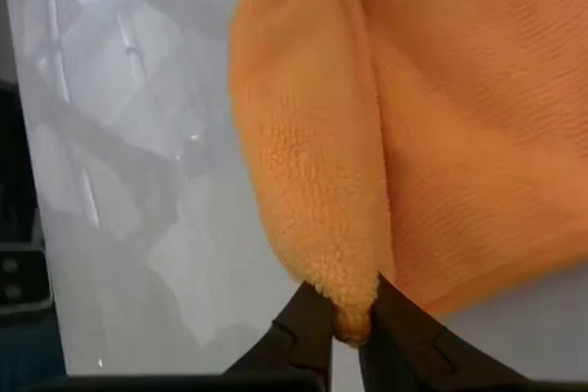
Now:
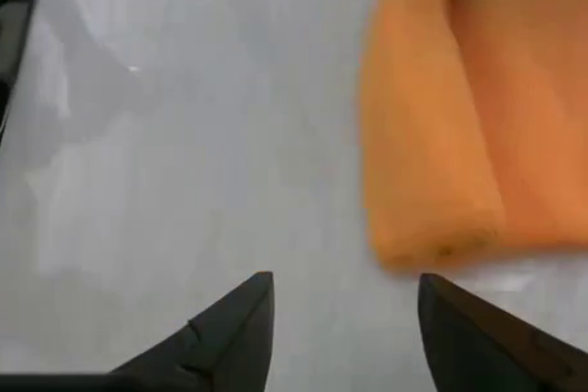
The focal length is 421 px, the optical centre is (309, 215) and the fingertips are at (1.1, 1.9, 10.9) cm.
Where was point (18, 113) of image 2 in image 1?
[59, 264]
